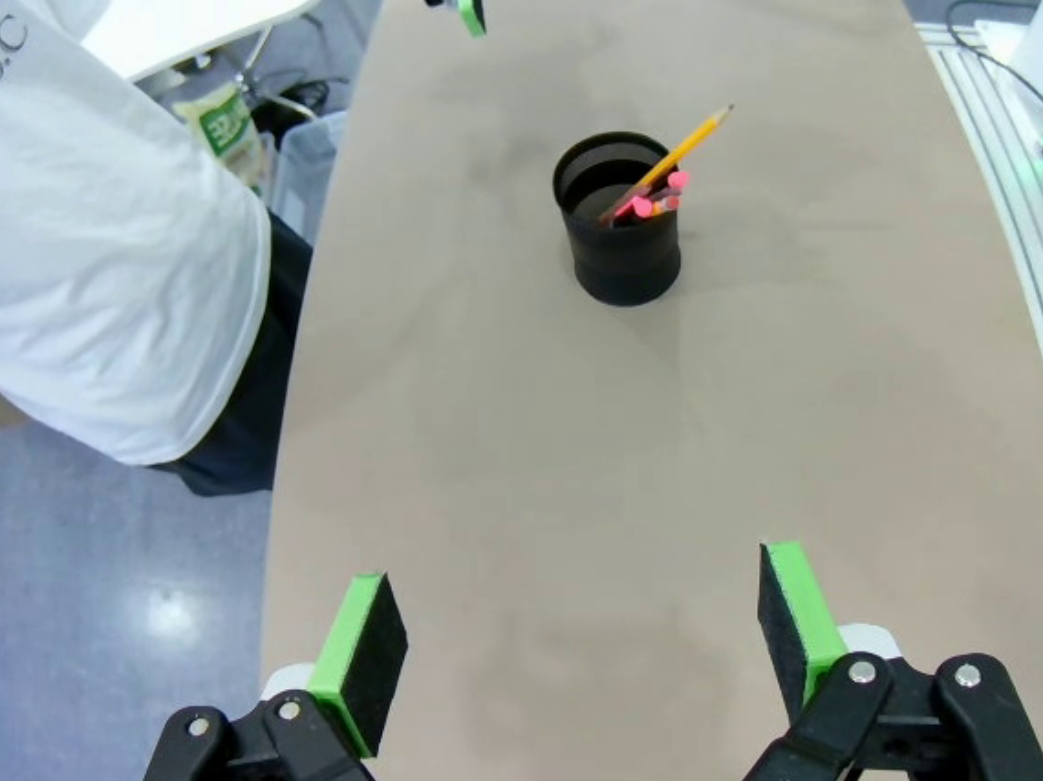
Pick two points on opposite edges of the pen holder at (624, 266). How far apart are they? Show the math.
Actual size ≈ 12.5 cm
Edge pixels: (605, 133), (630, 303)
Size in pixels = sqrt((630 - 605)^2 + (303 - 133)^2) = 172 px
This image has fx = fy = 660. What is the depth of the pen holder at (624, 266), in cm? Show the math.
Distance from the camera = focal length * actual size / size in pixels = 660 * 12.5 / 172 = 48.0 cm
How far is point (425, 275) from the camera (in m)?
0.533
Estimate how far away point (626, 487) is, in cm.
44.4
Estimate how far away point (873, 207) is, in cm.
49.0
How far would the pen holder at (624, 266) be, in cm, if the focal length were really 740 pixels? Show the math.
Distance from the camera = focal length * actual size / size in pixels = 740 * 12.5 / 172 = 53.8 cm
